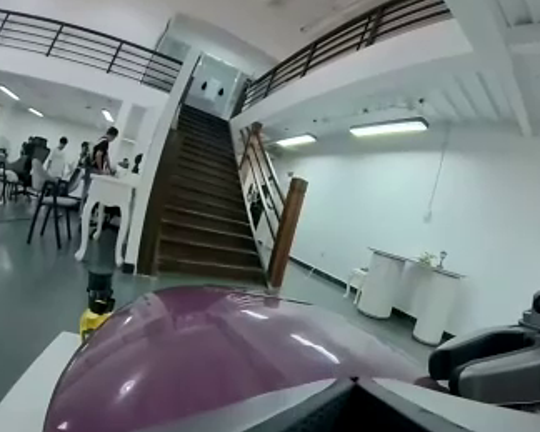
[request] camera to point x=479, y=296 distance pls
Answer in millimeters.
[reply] 1859 millimeters, roughly.
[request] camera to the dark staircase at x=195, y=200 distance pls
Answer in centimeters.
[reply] I'd estimate 356.8 centimeters.
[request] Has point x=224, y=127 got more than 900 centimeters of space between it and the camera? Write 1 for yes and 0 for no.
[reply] 0
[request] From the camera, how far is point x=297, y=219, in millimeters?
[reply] It's about 2910 millimeters away.
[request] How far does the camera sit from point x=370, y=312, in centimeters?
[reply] I'd estimate 247.9 centimeters.
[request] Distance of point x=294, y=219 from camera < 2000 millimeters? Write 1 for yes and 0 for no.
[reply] 0
